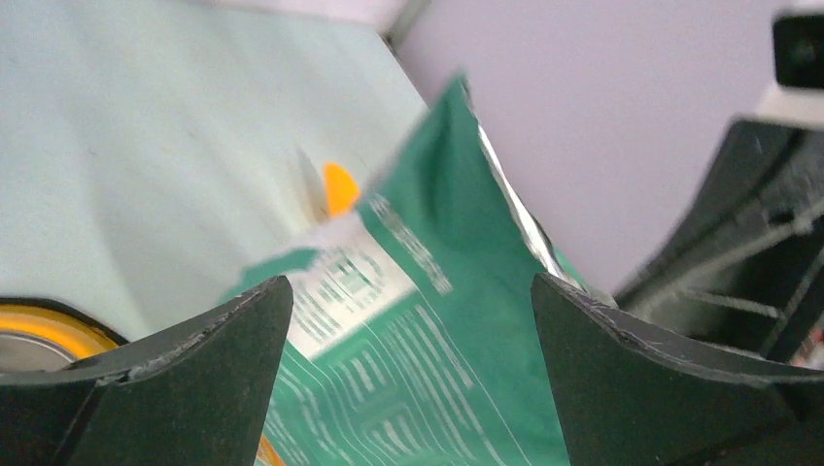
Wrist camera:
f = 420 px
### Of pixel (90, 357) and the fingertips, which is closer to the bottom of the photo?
Pixel (90, 357) is closer to the bottom edge than the fingertips.

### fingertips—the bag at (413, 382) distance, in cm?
Close to 7.7 cm.

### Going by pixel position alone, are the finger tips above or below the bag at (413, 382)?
The finger tips appear above the bag at (413, 382) in the picture.

